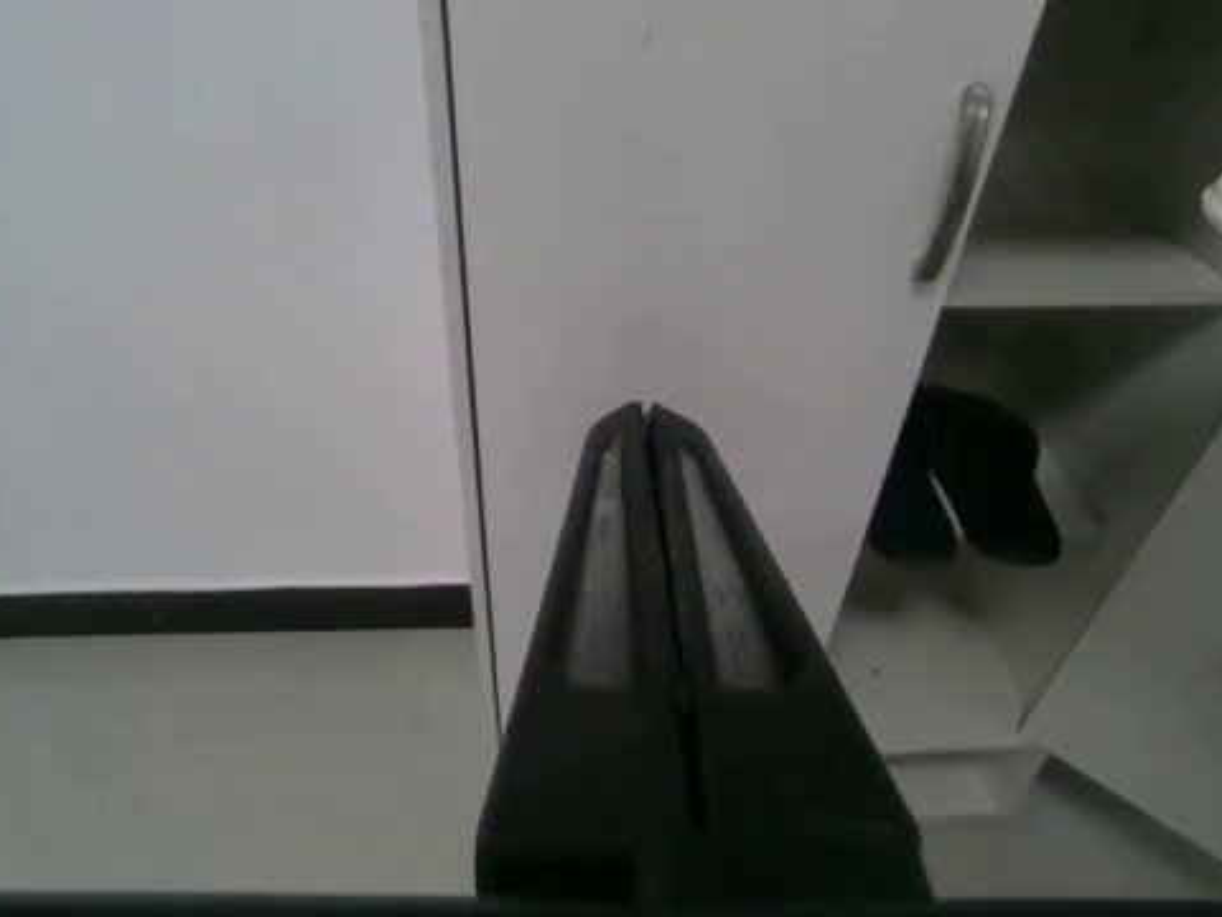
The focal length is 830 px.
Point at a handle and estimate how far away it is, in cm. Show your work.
Location: (978, 92)
Edges: (928, 284), (984, 83)
Size in pixels = sqrt((984 - 928)^2 + (284 - 83)^2) = 209 px
True size: about 9.4 cm
Distance from the camera = focal length * true size / size in pixels = 830 * 9.4 / 209 = 37.3 cm
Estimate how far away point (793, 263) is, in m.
0.408
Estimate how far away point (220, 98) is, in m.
0.624
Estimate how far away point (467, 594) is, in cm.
96.9
